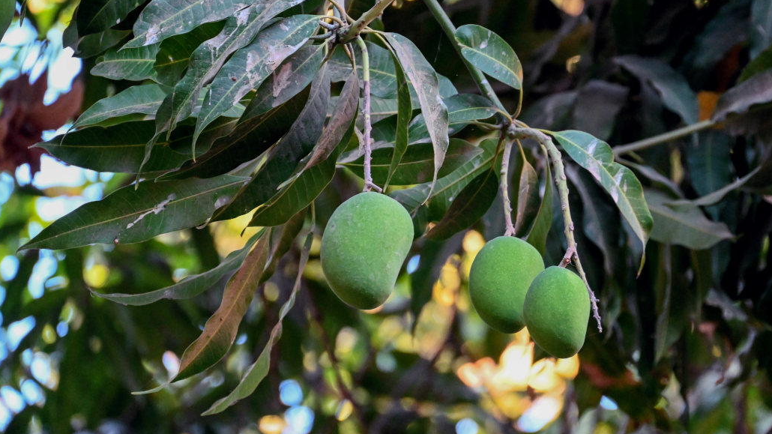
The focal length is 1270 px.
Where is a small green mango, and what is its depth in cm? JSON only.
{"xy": [366, 249], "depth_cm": 81.8}
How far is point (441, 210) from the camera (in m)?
1.102
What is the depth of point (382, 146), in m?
1.029
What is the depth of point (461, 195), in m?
1.070
